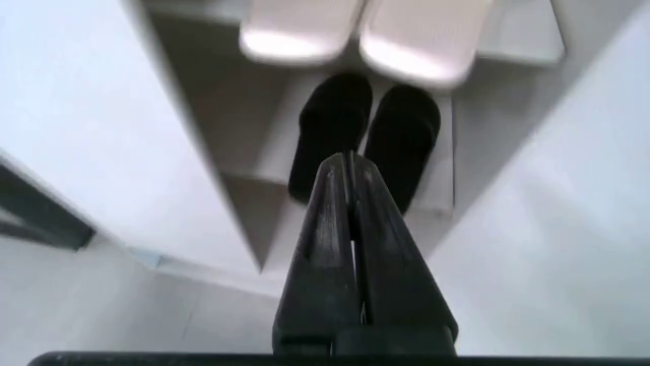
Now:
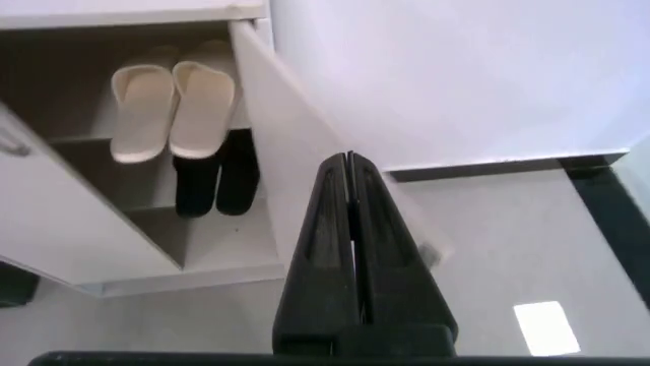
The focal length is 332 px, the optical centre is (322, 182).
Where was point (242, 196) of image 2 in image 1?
[389, 190]
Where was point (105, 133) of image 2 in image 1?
[235, 14]
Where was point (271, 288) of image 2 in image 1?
hidden
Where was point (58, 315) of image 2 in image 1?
[104, 277]
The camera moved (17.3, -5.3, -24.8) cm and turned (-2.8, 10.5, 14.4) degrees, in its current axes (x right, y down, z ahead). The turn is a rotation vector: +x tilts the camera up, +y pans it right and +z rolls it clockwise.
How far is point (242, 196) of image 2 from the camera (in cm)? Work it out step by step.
Same point in image 1: (389, 190)
Lens distortion: small
Corrected for the turn = (389, 190) rotated by (2.8, -10.5, -14.4) degrees = (326, 165)
Shift in x = 326 − 242 = 84 px
Pixels from centre = 326 − 322 = 4 px
Depth = (focal length × move right − pixels from centre × move ahead) ÷ shift = (332 × 17.3 − 4 × (-24.8)) ÷ 84 = (5743.6 − (-99.2)) ÷ 84 = 5842.8 ÷ 84 = 69.6 cm
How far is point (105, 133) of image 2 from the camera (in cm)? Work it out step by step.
Same point in image 1: (235, 14)
Lens distortion: small
Corrected for the turn = (235, 14) rotated by (2.8, -10.5, -14.4) degrees = (116, 17)
Shift in y = 17 − 133 = -116 px
Pixels from centre = 17 − 182 = -165 px
Depth = (focal length × move down − pixels from centre × move ahead) ÷ shift = (332 × (-5.3) − (-165) × (-24.8)) ÷ (-116) = (-1759.6 − 4092) ÷ (-116) = -5851.6 ÷ (-116) = 50.4 cm
